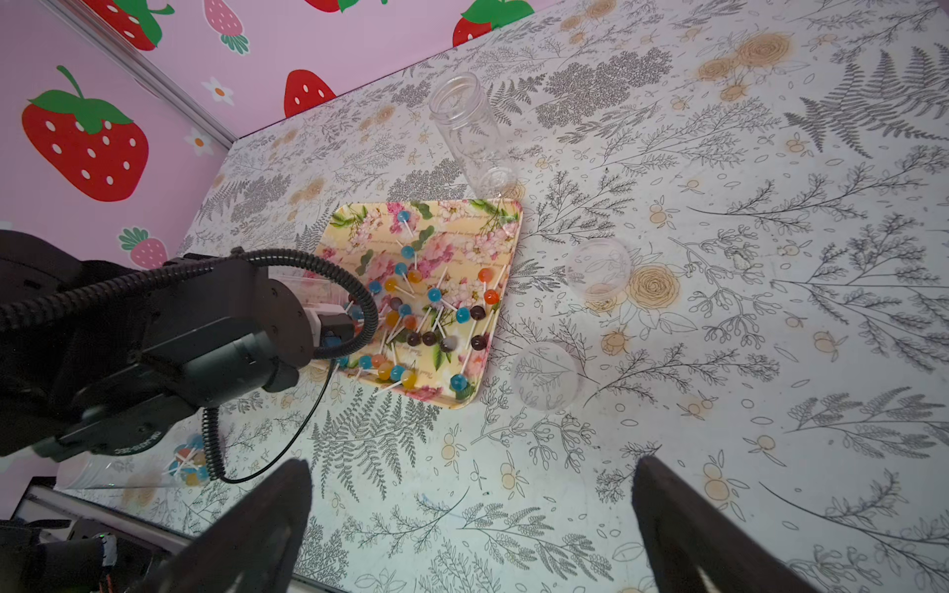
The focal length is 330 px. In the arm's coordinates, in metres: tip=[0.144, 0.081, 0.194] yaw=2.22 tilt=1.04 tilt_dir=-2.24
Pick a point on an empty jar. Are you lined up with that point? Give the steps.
Empty jar: at (464, 129)
Spot straight below the gripper: (570, 491)
Gap right in the picture ~ -0.044 m
Gap up in the picture ~ 0.278 m
Picture right, in the arm's axes = (cos(yaw), sin(yaw)) = (cos(2.22), sin(2.22)) = (-0.605, 0.797)
Picture up, in the arm's axes = (-sin(yaw), cos(yaw)) = (-0.797, -0.605)
Move = gap right * picture right + gap up * picture up = -0.044 * (-0.605, 0.797) + 0.278 * (-0.797, -0.605) = (-0.195, -0.203) m
Target = tip + move = (0.144, 0.081) + (-0.195, -0.203) = (-0.051, -0.122) m
Length of the move = sqrt((-0.195)**2 + (-0.203)**2) = 0.281 m
Lined up (within 0.02 m)? 0.281 >= 0.02, so no
